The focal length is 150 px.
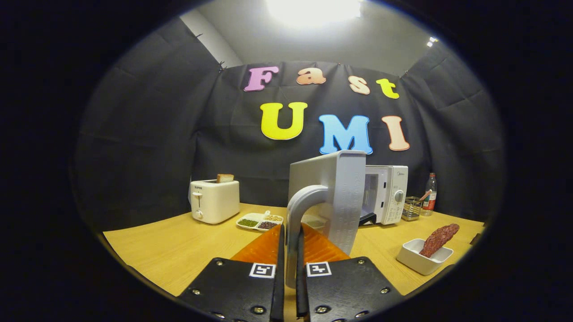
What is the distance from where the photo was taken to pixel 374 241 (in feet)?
1.02

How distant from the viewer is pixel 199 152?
85.0 cm

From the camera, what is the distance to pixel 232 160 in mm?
872

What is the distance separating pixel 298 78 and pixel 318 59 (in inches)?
52.16

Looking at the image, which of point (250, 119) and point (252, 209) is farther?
point (250, 119)

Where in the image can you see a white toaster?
(214, 200)

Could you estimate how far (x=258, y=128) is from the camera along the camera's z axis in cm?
89.8

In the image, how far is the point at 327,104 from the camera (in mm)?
888

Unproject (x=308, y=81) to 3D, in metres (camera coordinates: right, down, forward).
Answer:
(0.133, -0.739, 0.927)

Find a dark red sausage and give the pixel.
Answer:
(439, 239)

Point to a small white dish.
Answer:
[421, 258]

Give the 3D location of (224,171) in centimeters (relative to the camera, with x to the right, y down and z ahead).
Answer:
(-41.8, 3.8, 86.3)

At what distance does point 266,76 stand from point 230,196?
3.449 ft

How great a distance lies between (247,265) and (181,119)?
99.5cm

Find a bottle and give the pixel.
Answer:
(432, 203)

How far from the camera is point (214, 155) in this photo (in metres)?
0.86

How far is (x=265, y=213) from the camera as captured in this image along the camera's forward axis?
0.57 meters

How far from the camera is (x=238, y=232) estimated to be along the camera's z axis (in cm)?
39.8

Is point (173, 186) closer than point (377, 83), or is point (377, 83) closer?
point (173, 186)

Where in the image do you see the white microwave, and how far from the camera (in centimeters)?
(388, 193), 39.7 centimeters

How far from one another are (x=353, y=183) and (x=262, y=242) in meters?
0.09

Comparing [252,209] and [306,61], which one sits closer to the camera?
[252,209]

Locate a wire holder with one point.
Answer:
(411, 209)
